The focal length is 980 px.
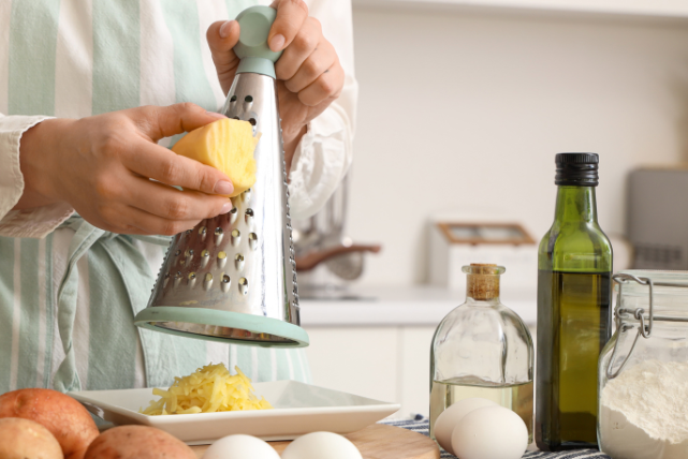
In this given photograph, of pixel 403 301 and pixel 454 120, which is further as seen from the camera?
pixel 454 120

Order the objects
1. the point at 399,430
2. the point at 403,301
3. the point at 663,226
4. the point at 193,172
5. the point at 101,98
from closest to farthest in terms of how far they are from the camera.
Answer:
the point at 193,172, the point at 399,430, the point at 101,98, the point at 403,301, the point at 663,226

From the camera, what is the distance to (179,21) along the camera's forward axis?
38.5 inches

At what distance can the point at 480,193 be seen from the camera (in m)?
2.62

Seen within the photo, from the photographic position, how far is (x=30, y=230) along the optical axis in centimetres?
84

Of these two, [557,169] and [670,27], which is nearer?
[557,169]

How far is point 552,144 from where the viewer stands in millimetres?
2661

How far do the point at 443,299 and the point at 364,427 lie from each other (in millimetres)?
1413

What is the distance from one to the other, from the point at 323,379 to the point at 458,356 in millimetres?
1197

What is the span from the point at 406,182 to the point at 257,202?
6.08 ft

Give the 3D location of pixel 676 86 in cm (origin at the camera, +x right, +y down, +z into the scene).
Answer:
(92, -39, 275)

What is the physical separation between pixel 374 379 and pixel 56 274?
3.80 ft

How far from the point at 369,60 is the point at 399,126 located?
0.18 metres

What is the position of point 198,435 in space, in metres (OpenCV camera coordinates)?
(-0.10, 0.15, 0.69)

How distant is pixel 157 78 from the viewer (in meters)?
0.95

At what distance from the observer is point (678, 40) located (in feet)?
8.97

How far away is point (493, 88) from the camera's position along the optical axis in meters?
2.62

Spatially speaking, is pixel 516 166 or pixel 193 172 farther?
pixel 516 166

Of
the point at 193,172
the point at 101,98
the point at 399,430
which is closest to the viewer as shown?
the point at 193,172

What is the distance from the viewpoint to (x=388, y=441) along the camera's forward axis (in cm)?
74

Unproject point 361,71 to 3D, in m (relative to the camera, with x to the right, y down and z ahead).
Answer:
(0.04, -0.40, 2.52)

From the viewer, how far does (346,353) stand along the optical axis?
1991 millimetres

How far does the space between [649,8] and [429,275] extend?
2.77 ft
